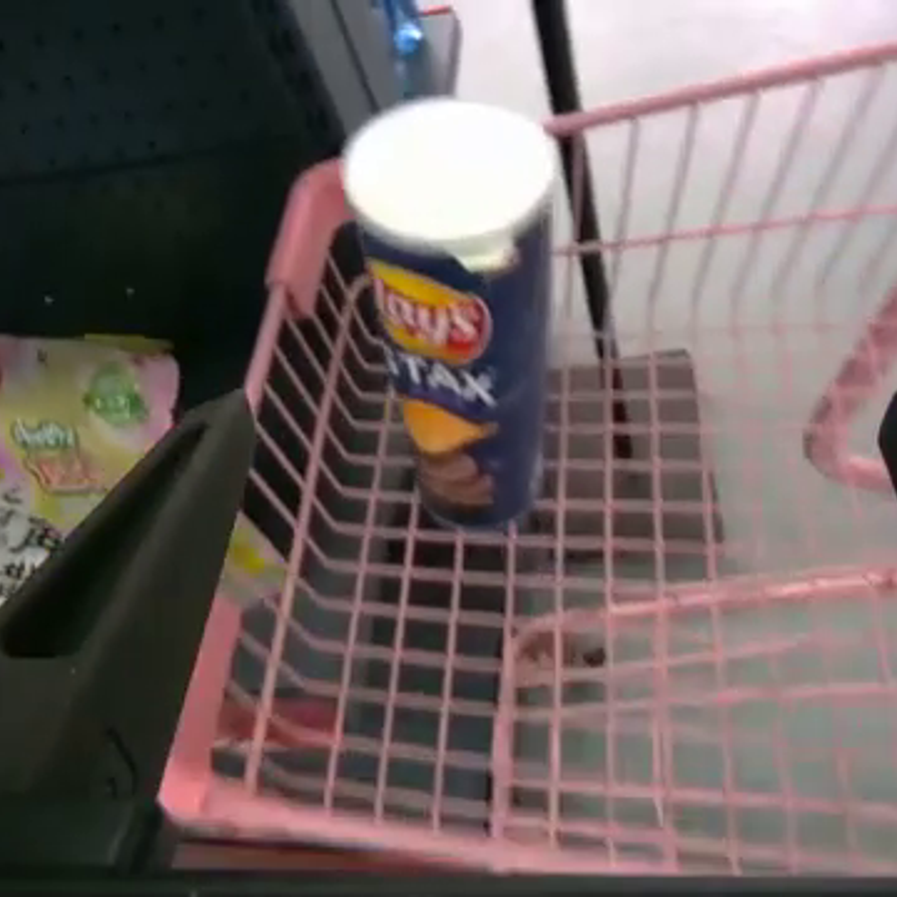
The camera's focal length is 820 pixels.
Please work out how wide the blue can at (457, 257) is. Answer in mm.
63 millimetres

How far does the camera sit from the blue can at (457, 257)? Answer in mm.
256 millimetres

